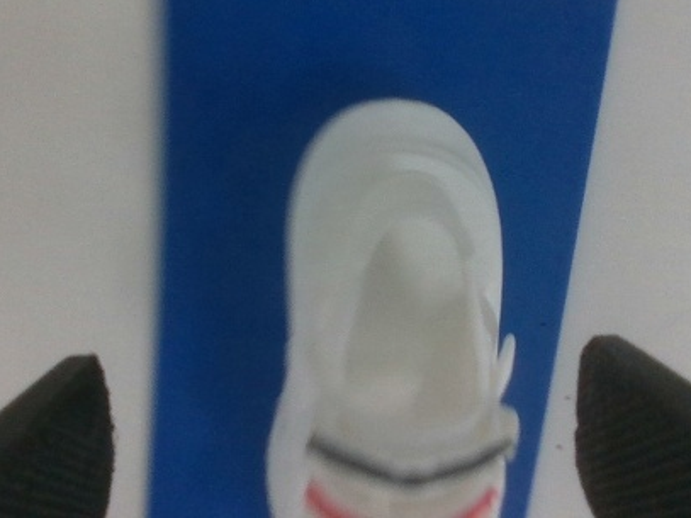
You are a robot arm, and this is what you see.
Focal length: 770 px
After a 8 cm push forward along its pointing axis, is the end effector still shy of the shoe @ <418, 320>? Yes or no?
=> no
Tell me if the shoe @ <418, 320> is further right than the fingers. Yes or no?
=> yes
